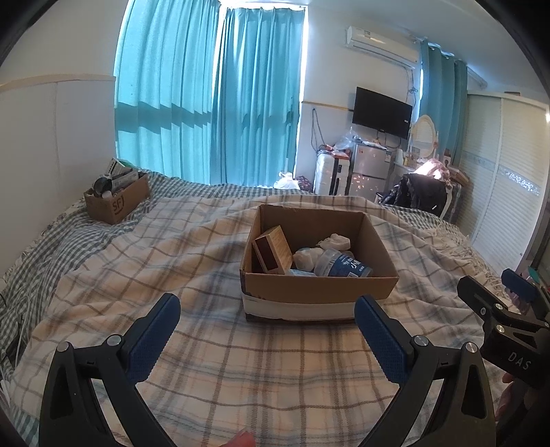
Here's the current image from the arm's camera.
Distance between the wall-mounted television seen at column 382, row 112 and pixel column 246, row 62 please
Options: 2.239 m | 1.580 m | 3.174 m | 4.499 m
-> 1.580 m
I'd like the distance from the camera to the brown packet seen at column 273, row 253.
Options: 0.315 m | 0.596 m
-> 0.315 m
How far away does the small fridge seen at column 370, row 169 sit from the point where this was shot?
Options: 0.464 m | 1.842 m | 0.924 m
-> 1.842 m
